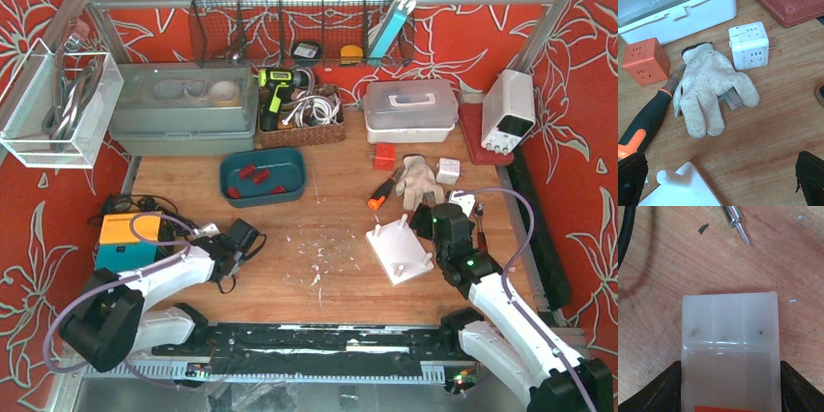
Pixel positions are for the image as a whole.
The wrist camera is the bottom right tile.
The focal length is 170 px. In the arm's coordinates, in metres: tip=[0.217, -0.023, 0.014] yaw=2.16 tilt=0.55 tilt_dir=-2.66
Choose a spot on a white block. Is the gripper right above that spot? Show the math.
White block: at (730, 326)
Spot straight below the gripper: (730, 369)
Gap right in the image: about -0.001 m
Gap up in the image: about 0.025 m
Image right, in the arm's axes = (cos(yaw), sin(yaw)) = (cos(2.16), sin(2.16)) = (-0.556, 0.831)
Image up, in the arm's axes = (-sin(yaw), cos(yaw)) = (-0.831, -0.556)
Move = gap right * image right + gap up * image up = -0.001 * (-0.556, 0.831) + 0.025 * (-0.831, -0.556) = (-0.020, -0.015) m
New position = tip + move = (0.217, -0.023) + (-0.020, -0.015) = (0.197, -0.038) m
Distance to move = sqrt((-0.020)^2 + (-0.015)^2) = 0.025 m
Lined up (within 0.02 m)? 0.025 >= 0.02, so no
